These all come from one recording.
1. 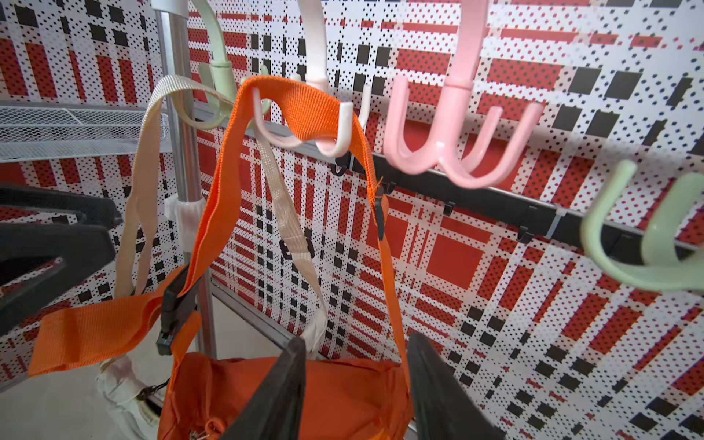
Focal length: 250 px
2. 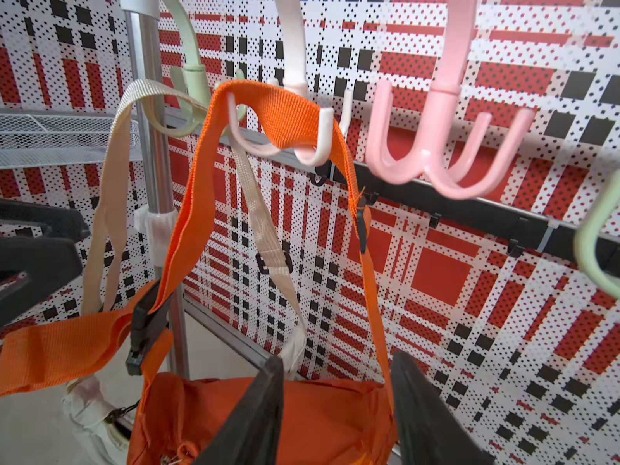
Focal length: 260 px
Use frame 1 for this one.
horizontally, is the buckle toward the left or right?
left
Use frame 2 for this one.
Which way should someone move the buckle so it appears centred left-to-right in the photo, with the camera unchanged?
right
